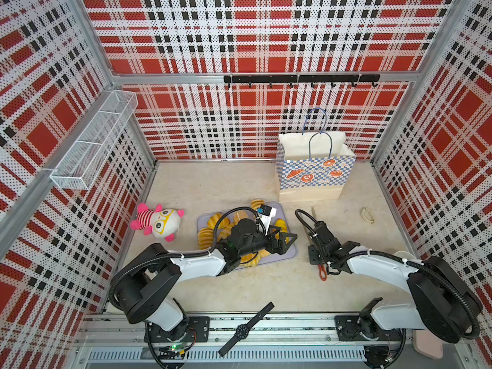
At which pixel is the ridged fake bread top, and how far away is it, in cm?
(256, 204), 100.8 cm
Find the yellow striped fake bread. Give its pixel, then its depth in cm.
(281, 222), 95.1 cm
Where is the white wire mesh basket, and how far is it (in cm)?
(78, 169), 69.2 cm
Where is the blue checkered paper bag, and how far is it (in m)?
(313, 163), 0.888 m
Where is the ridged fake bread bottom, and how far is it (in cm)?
(248, 260), 75.4 cm
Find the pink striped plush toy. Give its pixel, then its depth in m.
(160, 222), 0.918 m
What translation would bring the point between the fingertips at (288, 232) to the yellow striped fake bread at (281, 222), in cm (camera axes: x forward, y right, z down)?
14.4, -0.8, -1.0
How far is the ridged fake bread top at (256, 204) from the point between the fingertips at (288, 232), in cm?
24.2
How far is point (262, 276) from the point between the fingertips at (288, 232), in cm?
19.7
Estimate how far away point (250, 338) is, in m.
0.736
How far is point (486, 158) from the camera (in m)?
0.678
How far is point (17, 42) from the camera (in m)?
0.568
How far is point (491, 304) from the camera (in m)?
0.666
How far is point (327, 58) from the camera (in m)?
0.874
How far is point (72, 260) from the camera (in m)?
0.730
